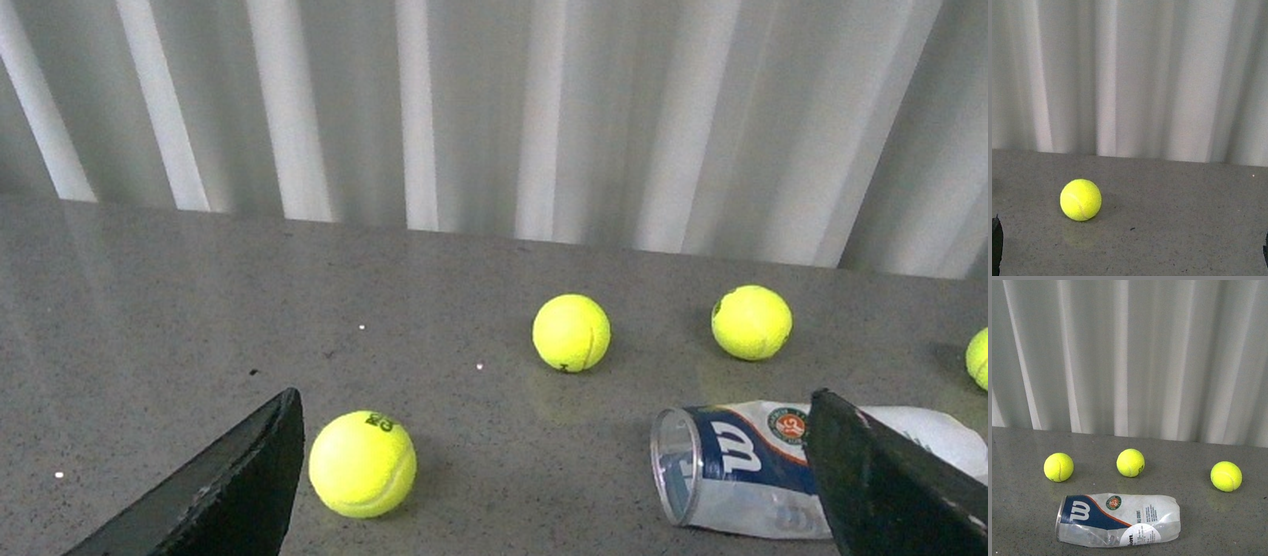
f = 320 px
**What's the depth of the surface at (x=1139, y=145) in this frame? Measure in centimetres. Digits only.**
72.4

**Quick one: depth of the surface at (x=1267, y=106)? Measure in centimetres. Digits only.**
66.8

**Using depth, how far is the surface at (x=1000, y=141) from the surface at (x=1223, y=105)? Measure in centimetres. Digits only.**
50.2

**Which of the surface at (x=1025, y=59) and the surface at (x=1220, y=164) is the camera farther from?**
surface at (x=1220, y=164)

**How far back from the lens is the surface at (x=1223, y=105)? Measure in centimetres. Digits only.**
67.7

**Tell me how far into the scene the surface at (x=1161, y=180) sits, measured from the camera. Measure in centimetres. Digits only.**
63.9

